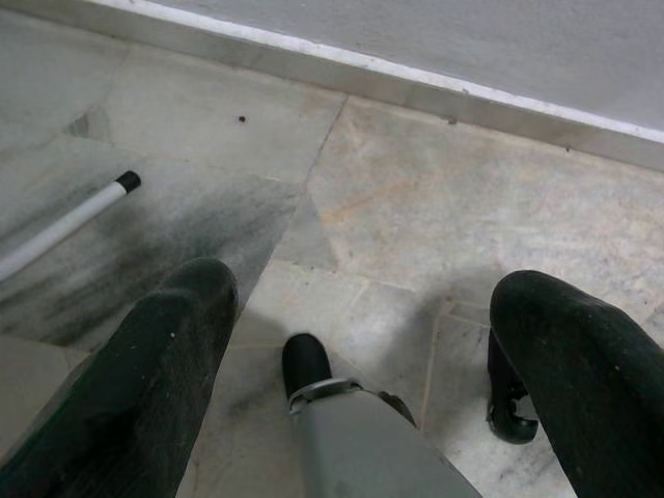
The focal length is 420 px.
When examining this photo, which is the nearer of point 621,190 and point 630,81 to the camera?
point 630,81

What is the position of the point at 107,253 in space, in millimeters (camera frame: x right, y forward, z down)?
(-351, 642, 5)

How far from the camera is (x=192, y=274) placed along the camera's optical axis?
87 millimetres

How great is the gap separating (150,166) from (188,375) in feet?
2.181

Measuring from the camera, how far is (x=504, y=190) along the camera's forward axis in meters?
0.682

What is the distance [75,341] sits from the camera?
62.5 centimetres

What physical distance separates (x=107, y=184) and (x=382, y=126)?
0.446 m

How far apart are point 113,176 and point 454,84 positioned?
21.21 inches

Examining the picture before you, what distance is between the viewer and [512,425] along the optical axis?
1.924 feet

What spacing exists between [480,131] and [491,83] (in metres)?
0.108

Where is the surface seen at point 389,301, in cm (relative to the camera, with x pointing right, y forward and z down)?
(8.4, 65.2, 8.0)

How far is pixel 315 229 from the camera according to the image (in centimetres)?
66.1

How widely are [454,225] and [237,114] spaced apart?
39.4 centimetres

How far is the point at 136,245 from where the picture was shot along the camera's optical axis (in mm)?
646

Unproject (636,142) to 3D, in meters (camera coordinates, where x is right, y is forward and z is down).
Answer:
(0.457, 0.633, -0.164)

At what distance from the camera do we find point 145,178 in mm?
658

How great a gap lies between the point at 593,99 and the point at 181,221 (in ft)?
2.049

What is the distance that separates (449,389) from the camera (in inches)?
25.10

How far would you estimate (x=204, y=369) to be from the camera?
3.23 inches
